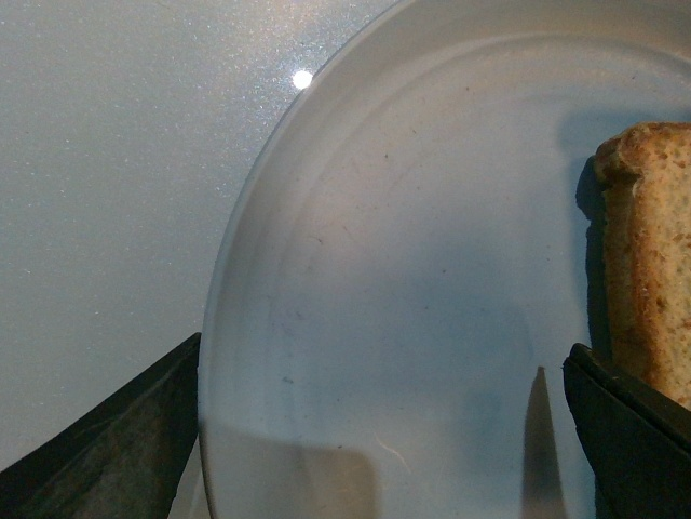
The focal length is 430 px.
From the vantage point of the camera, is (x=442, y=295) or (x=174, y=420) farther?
(x=442, y=295)

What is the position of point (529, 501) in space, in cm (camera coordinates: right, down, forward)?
(4.7, 6.0, 10.8)

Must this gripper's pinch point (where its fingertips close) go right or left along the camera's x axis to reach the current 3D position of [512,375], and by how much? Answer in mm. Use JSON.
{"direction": "right", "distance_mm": 34}

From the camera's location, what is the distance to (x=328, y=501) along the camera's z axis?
0.100 m

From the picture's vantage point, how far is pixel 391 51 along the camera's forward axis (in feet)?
0.323

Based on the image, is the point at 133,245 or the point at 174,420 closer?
the point at 174,420

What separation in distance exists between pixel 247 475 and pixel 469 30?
0.115 meters

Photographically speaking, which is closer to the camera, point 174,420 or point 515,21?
point 174,420

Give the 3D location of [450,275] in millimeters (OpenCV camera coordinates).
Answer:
(27, 3, 109)

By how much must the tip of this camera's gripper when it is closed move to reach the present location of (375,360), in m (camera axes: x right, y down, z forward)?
(-0.002, 0.002, 0.002)

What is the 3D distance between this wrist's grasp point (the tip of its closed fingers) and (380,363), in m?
0.004

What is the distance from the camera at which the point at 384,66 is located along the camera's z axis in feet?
0.328

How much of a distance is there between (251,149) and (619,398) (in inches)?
3.88

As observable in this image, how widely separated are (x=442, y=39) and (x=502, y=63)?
0.065 ft

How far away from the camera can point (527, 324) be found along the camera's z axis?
4.38 inches

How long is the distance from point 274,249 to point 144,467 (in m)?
0.050

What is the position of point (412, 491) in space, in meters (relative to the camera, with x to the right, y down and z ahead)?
(0.017, 0.055, 0.104)

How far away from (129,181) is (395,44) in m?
0.072

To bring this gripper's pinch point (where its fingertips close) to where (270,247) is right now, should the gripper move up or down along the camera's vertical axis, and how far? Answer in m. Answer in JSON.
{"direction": "up", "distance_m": 0.025}

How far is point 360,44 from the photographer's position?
0.307 feet

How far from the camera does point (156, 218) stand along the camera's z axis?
10.6 centimetres

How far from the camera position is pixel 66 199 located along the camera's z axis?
4.07 inches

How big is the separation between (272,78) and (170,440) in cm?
8.9

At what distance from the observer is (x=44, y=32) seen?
106 millimetres

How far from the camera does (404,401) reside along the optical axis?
4.12 inches
